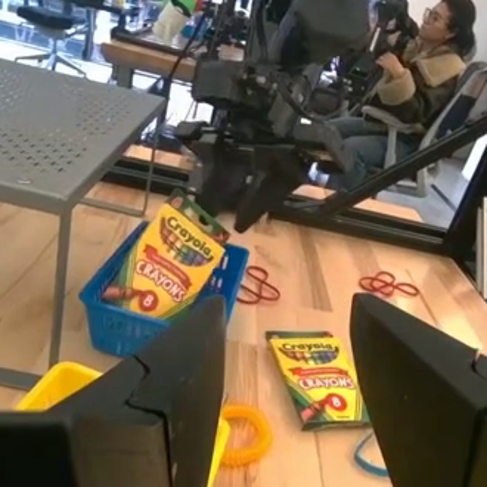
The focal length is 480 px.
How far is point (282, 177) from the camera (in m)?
0.420
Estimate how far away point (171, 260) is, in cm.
40.0
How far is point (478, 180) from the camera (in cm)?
69.2
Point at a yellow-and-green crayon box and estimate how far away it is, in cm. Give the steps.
Position in the image: (177, 254)
Edges: (139, 240), (202, 284)
Apparent size = √((202 - 139)² + (284 - 240)²) = 77 px
True size ≈ 6.4 cm
Depth = focal length × true size / apparent size = 480 × 6.4 / 77 = 39.9 cm
